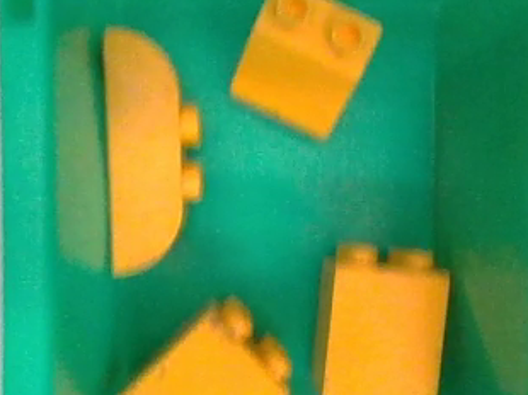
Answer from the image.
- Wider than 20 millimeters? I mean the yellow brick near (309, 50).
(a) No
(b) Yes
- b
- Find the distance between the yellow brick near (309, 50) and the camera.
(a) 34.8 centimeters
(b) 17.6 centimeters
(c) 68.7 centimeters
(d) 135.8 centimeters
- b
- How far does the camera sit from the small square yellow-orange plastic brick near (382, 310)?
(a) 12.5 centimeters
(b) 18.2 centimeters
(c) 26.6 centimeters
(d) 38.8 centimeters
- b
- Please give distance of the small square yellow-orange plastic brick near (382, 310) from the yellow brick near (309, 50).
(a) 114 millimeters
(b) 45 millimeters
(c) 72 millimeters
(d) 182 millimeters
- c
